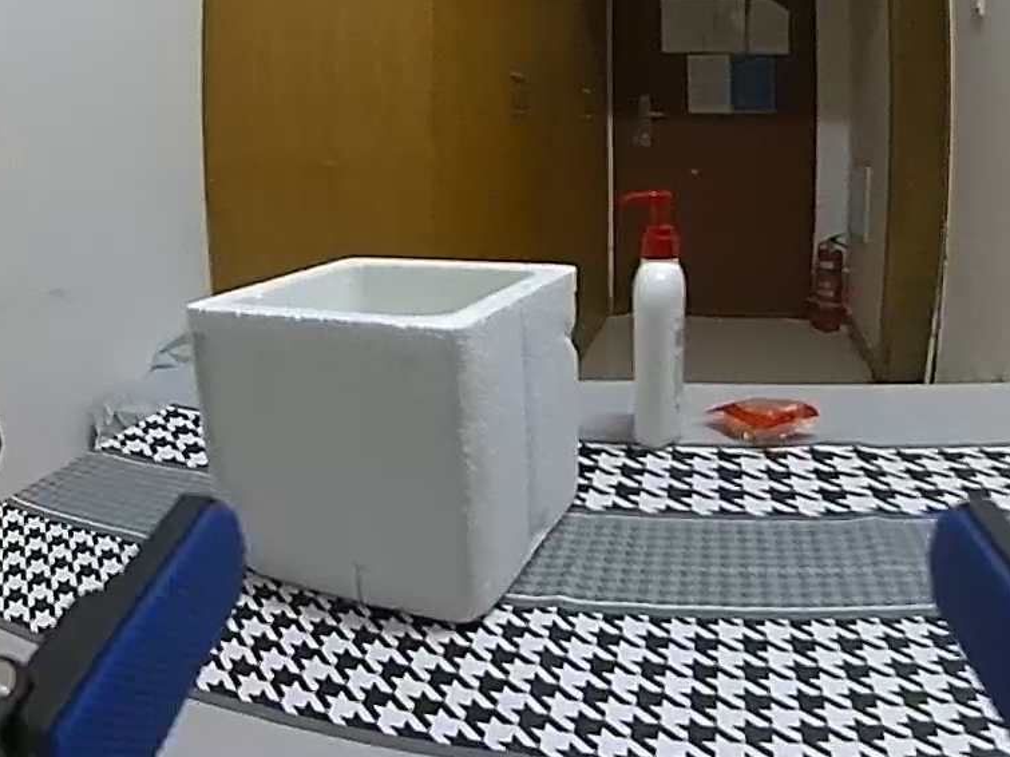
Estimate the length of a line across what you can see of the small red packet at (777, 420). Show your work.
Physical size ≈ 8.7 cm
Opposite edges: (711, 420), (814, 420)
Size in pixels = 814 − 711 = 103 px
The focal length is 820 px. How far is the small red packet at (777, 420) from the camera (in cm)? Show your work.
Depth = focal length × physical size ÷ size in pixels = 820 × 8.7 ÷ 103 = 69.3 cm
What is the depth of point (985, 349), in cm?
186.3
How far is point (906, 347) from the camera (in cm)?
296.7
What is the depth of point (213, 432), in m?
0.422
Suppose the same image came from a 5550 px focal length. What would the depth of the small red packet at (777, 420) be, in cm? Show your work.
Depth = focal length × physical size ÷ size in pixels = 5550 × 8.7 ÷ 103 = 468.8 cm
